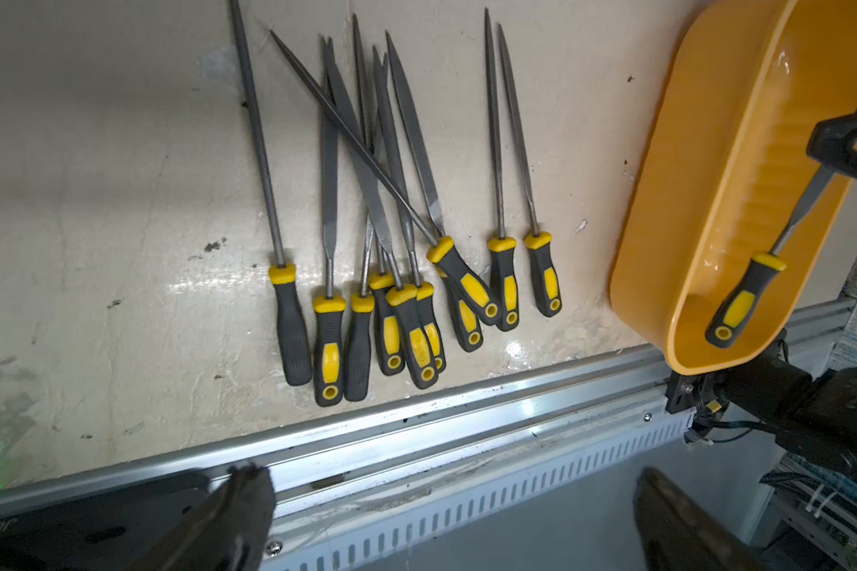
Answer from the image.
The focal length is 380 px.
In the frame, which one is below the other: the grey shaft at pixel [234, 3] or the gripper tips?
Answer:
In the frame, the gripper tips are below the grey shaft at pixel [234, 3].
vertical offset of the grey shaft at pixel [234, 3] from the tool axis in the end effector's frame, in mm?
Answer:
Shift 109 mm up.
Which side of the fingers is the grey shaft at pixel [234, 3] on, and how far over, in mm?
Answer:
85 mm left.
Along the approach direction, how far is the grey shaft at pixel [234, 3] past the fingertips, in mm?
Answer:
Close to 113 mm.
